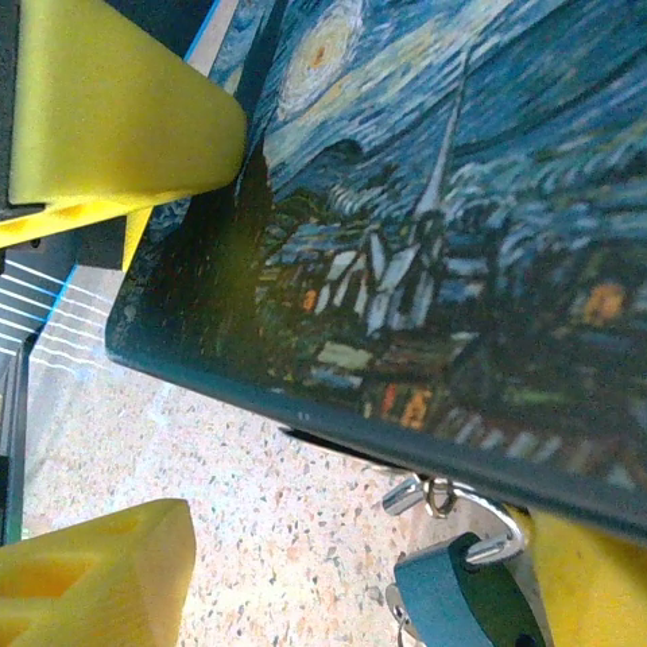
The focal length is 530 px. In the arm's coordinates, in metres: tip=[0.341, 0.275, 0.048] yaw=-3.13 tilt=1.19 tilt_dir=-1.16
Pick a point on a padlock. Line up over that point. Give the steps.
Padlock: pixel (454, 603)
Spot straight below the gripper: (436, 541)
Offset right in the image ≈ 0.002 m
Offset up in the image ≈ -0.012 m
Image right, in the arm's axes = (cos(yaw), sin(yaw)) = (cos(-3.13), sin(-3.13)) = (-1.000, -0.012)
Image up, in the arm's axes = (-sin(yaw), cos(yaw)) = (0.012, -1.000)
Move = offset right × image right + offset up × image up = 0.002 × (-1.000, -0.012) + (-0.012) × (0.012, -1.000) = (-0.002, 0.012) m
New position = tip + move = (0.341, 0.275) + (-0.002, 0.012) = (0.339, 0.287) m
Distance to move = √((-0.002)² + 0.012²) = 0.012 m
Lined up to begin with (within 0.02 m)? 0.012 < 0.02, so yes
